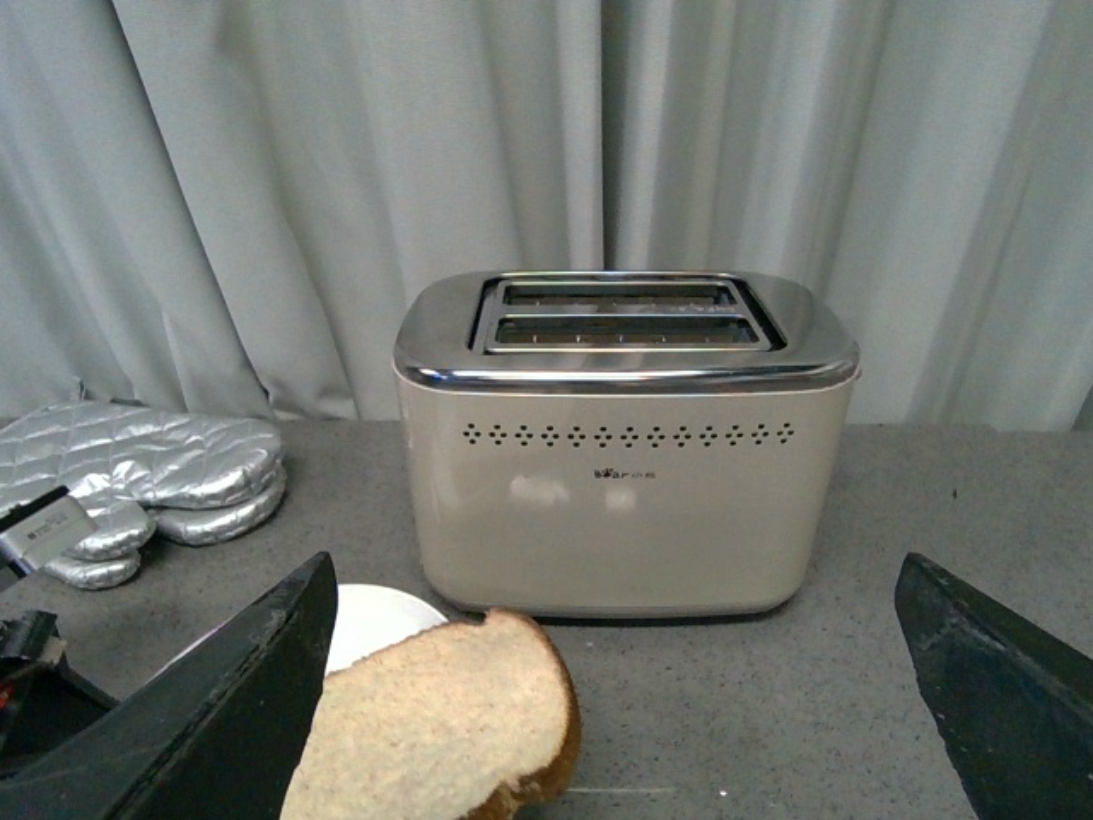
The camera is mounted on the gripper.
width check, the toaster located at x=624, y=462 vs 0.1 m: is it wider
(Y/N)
Y

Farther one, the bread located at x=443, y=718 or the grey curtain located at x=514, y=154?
the grey curtain

